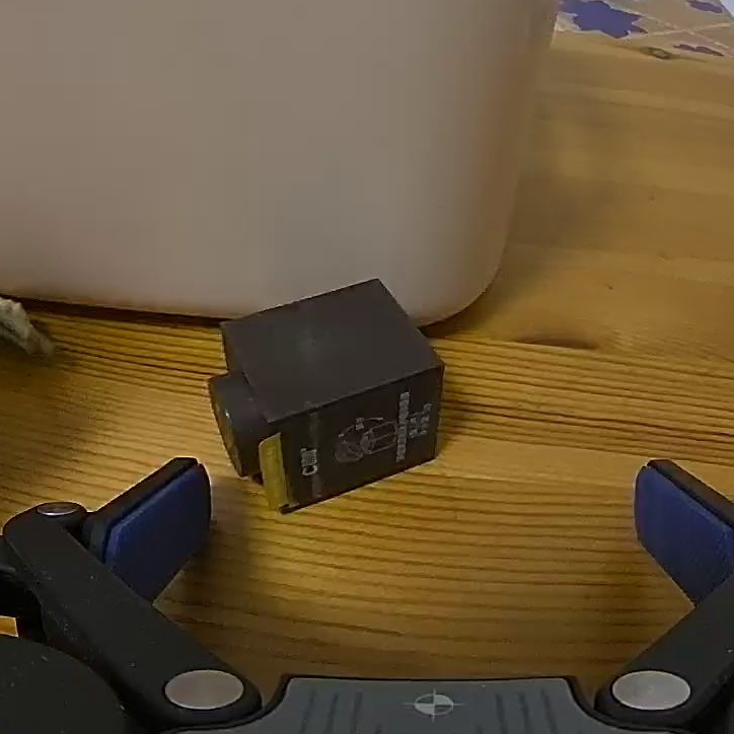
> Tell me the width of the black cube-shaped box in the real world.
approximately 4.7 cm
